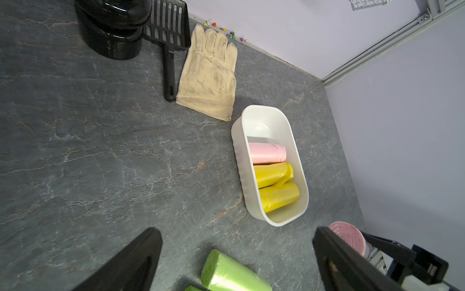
Who's closer to the camera, the plain white plastic storage box at (262, 124) or the stained beige cloth at (207, 82)?
stained beige cloth

Does a 30 cm opening suffice to grasp the stained beige cloth at (207, 82) across its width? Return a boolean.
True

Need the farther of the pink trash-bag roll at (265, 153) and the green roll at (225, 275) from the camera.
pink trash-bag roll

